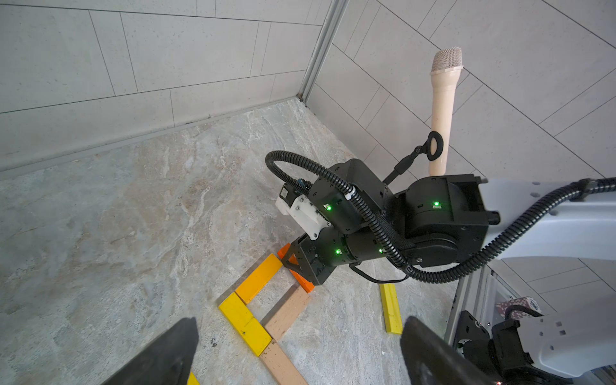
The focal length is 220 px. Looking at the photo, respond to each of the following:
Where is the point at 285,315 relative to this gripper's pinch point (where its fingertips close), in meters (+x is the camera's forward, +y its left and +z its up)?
(0.257, 0.023, -0.124)

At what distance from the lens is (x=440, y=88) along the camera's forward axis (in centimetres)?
38.9

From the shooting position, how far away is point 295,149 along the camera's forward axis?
0.594m

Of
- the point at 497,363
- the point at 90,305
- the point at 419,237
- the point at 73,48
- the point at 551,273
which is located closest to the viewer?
the point at 419,237

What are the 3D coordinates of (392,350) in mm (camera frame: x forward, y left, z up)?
(398, -173, -258)

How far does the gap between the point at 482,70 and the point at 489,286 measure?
20.13 inches

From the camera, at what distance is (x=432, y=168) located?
0.451m

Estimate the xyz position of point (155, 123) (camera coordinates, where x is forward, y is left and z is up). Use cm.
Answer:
(46.8, 31.2, 16.0)

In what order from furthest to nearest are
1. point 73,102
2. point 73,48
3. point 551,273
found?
point 551,273 > point 73,102 > point 73,48

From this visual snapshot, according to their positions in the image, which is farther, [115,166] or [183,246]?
[115,166]

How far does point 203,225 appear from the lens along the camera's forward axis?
0.390 meters

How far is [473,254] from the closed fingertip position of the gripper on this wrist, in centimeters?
19.2

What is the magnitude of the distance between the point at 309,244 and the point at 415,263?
0.148m

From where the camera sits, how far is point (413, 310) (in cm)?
46.3

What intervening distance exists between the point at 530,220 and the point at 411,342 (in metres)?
0.176

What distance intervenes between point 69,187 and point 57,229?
0.070m

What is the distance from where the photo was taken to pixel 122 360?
0.265 meters

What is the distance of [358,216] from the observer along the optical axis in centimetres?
24.1

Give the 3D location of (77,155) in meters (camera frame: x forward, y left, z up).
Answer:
(0.372, 0.383, 0.077)

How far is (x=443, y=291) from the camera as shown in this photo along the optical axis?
1.723 ft

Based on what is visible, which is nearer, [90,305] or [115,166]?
[90,305]

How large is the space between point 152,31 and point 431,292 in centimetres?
74.0

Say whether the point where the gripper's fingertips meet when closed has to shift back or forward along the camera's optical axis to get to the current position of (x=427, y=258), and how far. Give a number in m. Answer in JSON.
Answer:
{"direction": "forward", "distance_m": 0.119}

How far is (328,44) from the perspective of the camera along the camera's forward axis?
25.87 inches

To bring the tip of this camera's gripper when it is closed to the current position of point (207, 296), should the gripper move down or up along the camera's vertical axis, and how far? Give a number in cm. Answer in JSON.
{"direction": "down", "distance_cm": 8.6}

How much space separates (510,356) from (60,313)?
0.660 m
